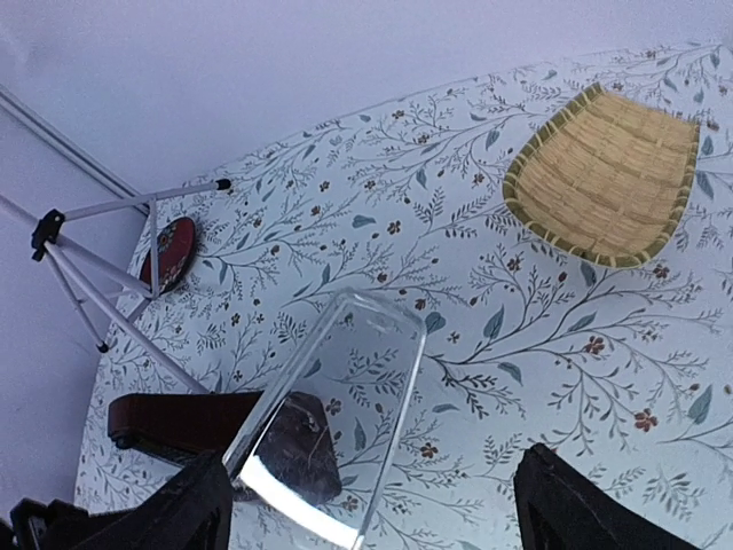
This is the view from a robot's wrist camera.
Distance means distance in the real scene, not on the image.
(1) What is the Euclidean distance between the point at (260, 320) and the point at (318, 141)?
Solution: Best guess: 288 millimetres.
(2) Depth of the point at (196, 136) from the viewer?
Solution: Maybe 633 millimetres.
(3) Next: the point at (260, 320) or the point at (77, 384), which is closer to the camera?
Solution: The point at (260, 320), by the look of it.
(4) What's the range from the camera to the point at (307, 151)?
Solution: Somewhere near 575 millimetres.
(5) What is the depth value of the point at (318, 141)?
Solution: 575 millimetres from the camera.
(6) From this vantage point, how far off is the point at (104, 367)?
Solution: 612 millimetres or so.
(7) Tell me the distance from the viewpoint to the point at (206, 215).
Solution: Somewhere near 639 millimetres.
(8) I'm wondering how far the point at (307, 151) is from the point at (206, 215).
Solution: Approximately 217 millimetres.
